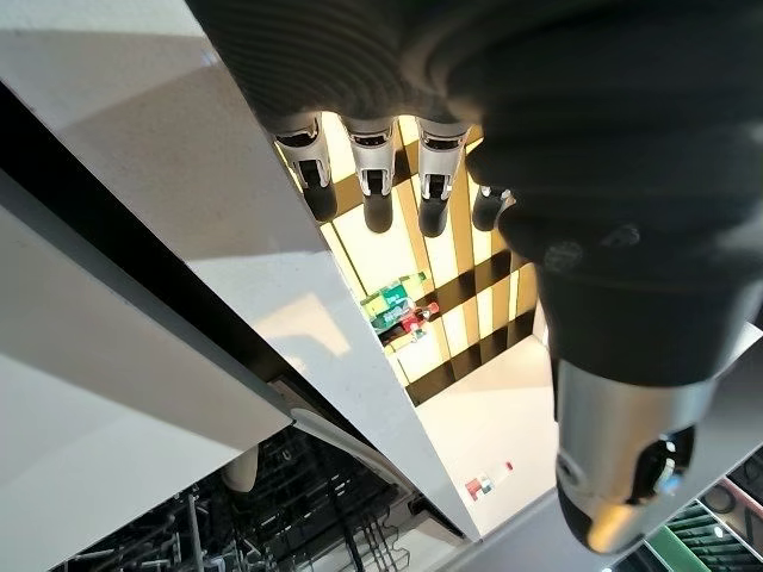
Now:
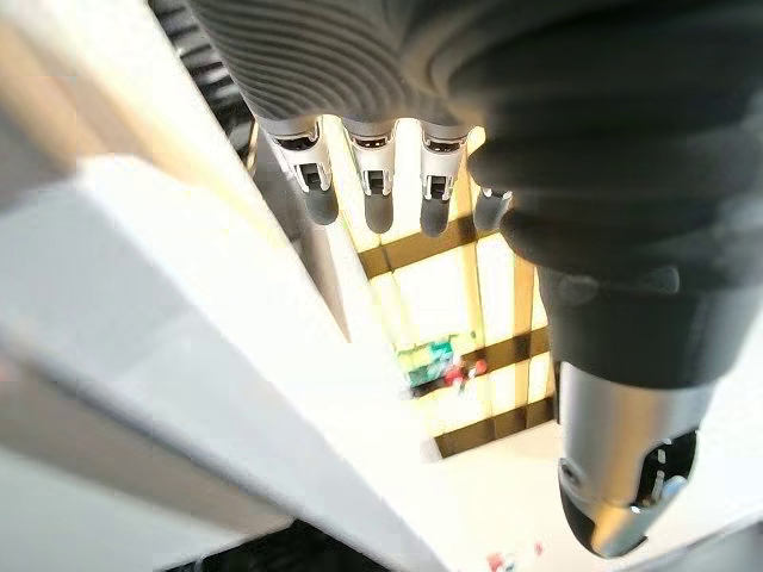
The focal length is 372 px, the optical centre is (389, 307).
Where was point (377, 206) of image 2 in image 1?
on the gripper
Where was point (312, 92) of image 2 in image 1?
on the gripper
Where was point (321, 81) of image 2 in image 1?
on the gripper
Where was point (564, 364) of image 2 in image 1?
on the gripper
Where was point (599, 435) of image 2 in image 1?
on the gripper
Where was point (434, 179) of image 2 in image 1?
on the gripper
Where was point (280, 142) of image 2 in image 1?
on the gripper
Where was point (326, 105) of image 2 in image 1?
on the gripper
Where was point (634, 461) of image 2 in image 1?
on the gripper
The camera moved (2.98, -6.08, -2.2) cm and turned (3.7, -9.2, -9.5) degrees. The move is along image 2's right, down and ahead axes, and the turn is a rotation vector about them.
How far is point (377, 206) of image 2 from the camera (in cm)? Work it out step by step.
Match in image 1: it moves with the camera, so can't triangulate
Estimated depth: about 16.0 cm
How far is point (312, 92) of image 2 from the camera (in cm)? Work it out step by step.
Match in image 1: it moves with the camera, so can't triangulate
Estimated depth: about 7.2 cm
